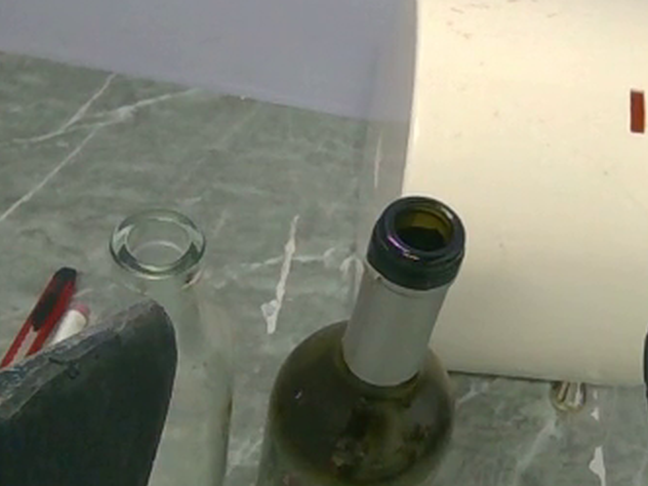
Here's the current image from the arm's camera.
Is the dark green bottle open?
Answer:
Yes, it has no cork.
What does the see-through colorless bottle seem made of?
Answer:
It seems to be made of clear glass.
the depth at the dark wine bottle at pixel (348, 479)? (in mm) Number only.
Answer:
315
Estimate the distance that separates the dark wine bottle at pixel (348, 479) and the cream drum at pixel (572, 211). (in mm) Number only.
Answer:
163
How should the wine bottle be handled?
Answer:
Grip gently and keep it upright.
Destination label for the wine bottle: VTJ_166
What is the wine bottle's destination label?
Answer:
The wine bottle's destination label is VTJ_166.
